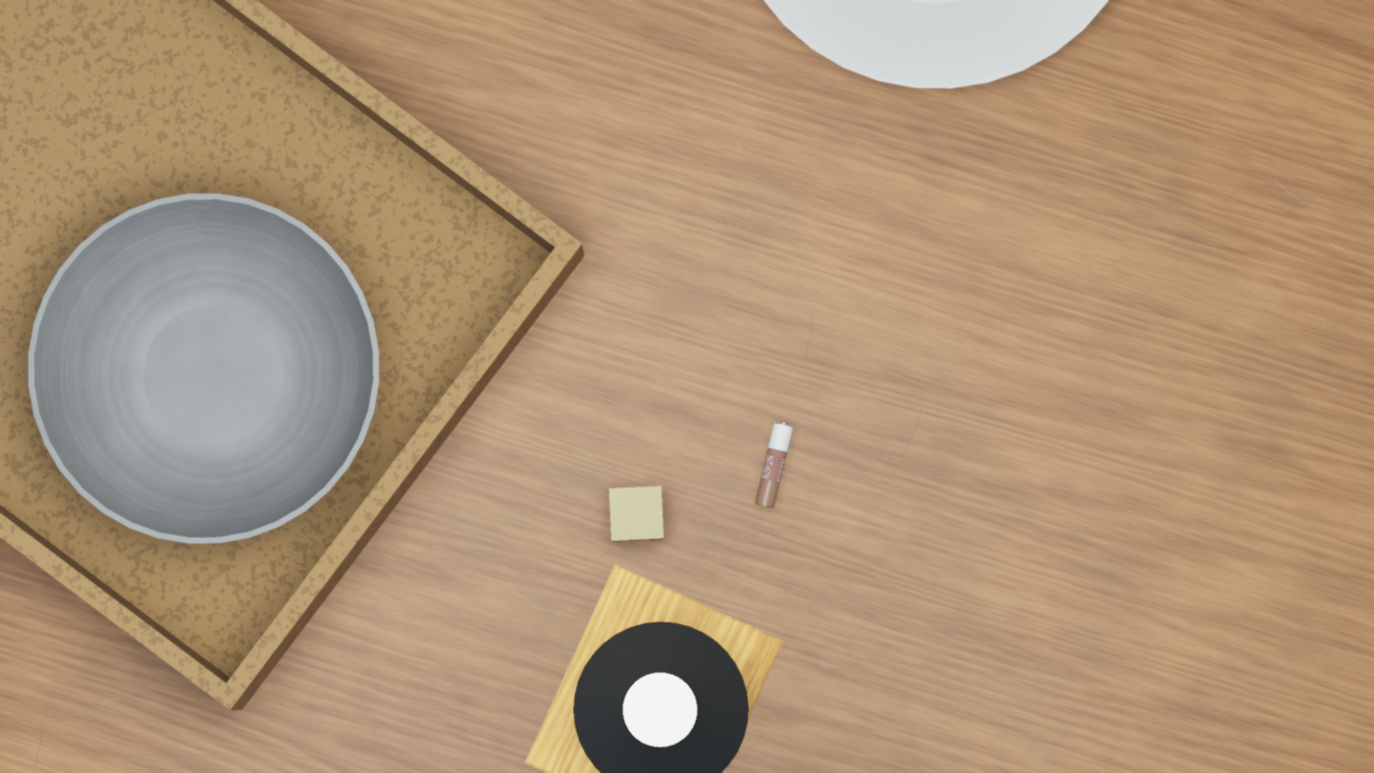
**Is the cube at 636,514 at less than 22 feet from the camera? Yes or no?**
Yes.

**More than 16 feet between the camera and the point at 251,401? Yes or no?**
No.

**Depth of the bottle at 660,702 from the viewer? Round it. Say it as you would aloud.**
Seven feet.

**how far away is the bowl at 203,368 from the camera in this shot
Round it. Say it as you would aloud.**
Nine feet.

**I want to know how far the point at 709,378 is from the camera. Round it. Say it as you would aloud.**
Nine feet.

